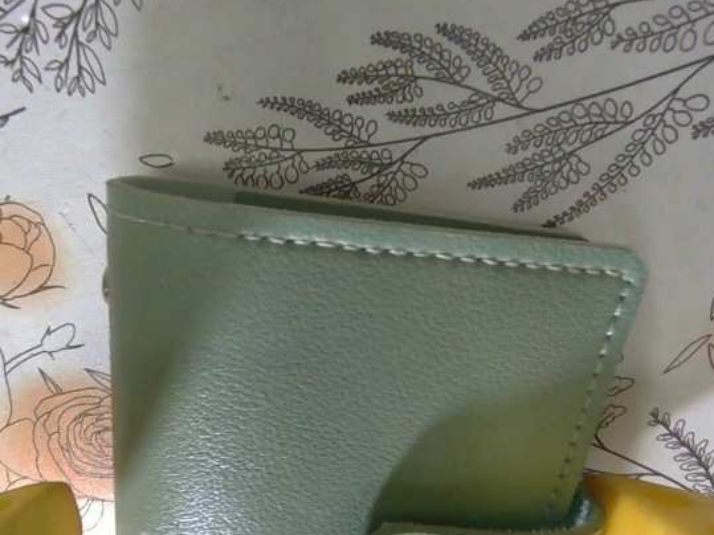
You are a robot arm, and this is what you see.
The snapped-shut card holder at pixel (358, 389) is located 34mm from the end effector's fingertips.
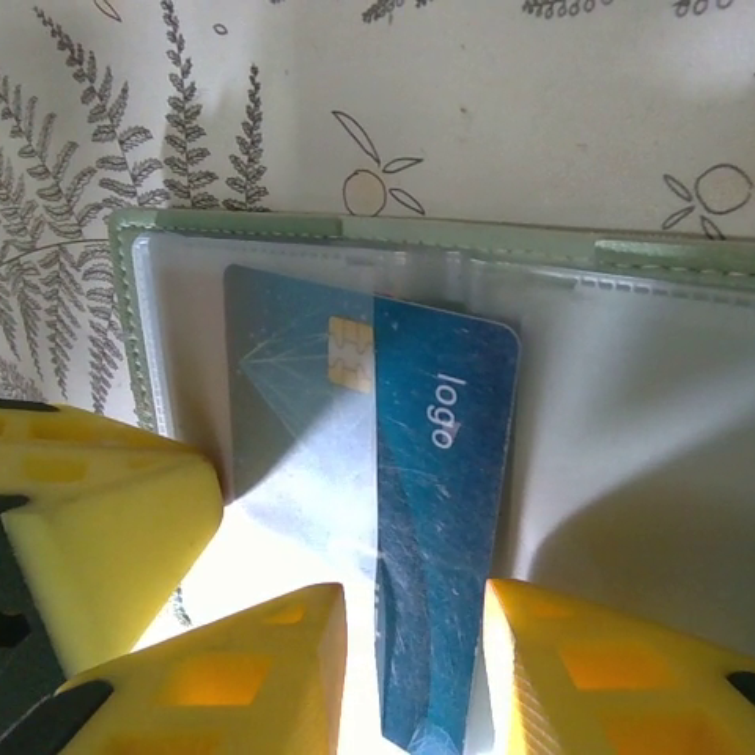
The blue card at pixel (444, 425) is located 29mm from the end effector's fingertips.
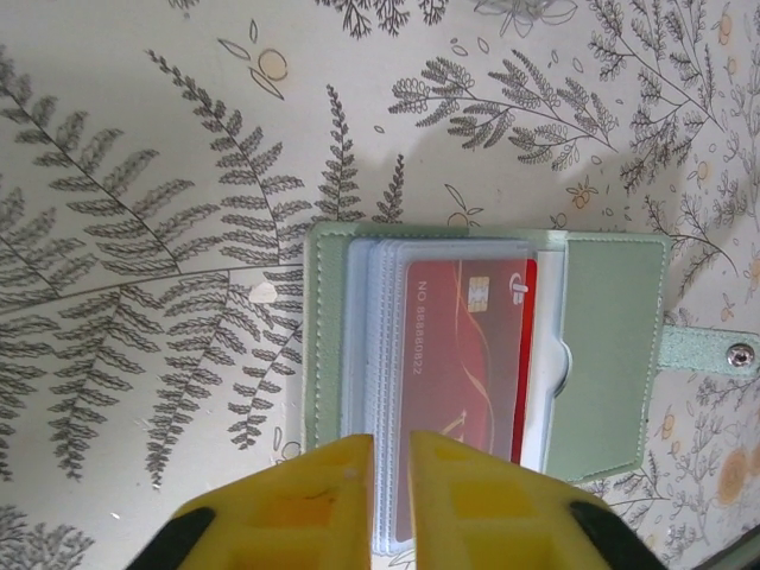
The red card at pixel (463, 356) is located 57mm from the end effector's fingertips.
